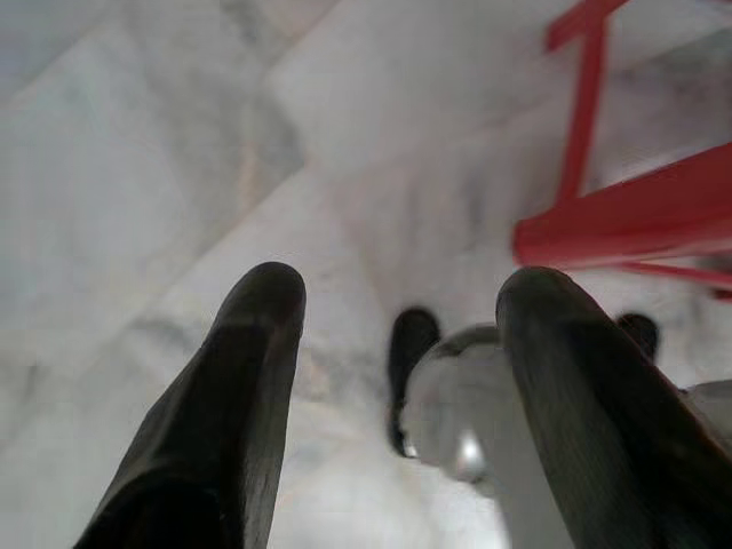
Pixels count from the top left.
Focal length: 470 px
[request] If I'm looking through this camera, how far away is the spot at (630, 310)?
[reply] Roughly 24.3 in from the viewpoint.
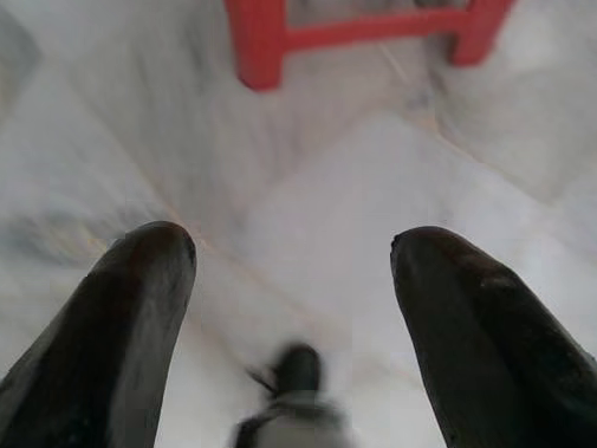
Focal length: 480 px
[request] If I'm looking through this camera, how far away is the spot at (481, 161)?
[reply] Roughly 24.9 in from the viewpoint.
